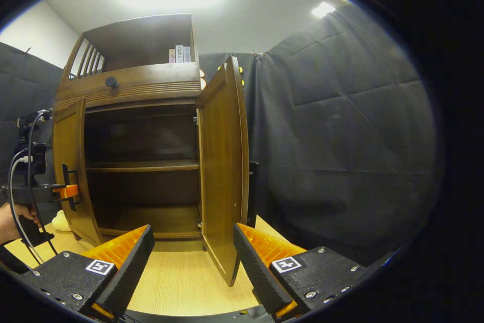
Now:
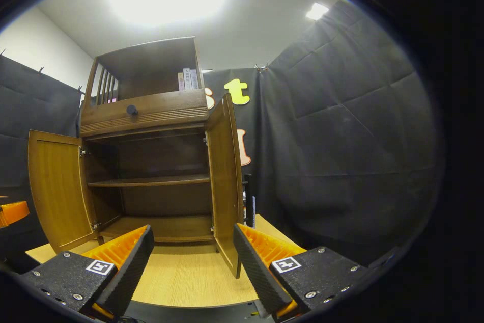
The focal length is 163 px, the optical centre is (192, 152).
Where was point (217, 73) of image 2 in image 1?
[211, 56]
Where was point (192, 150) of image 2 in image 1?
[179, 132]
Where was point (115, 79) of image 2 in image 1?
[100, 55]
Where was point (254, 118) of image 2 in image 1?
[247, 105]
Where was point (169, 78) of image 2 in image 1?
[159, 56]
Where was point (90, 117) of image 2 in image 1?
[66, 92]
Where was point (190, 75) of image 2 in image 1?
[182, 52]
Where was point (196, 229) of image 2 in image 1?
[181, 222]
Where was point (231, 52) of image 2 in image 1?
[227, 38]
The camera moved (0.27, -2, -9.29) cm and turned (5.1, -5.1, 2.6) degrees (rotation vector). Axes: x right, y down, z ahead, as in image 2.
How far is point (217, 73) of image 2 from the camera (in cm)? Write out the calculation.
Match in image 1: (211, 56)
Lens distortion: too large to triangulate
Depth by eye ≈ 131.3 cm
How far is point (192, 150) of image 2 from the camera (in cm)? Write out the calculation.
Match in image 1: (179, 132)
Lens distortion: small
Without the rotation = (179, 132) rotated by (-5.1, 5.1, -2.6) degrees = (193, 147)
Parallax in y = 147 - 150 = -3 px, too small to triangulate
Depth by eye ≈ 88.2 cm
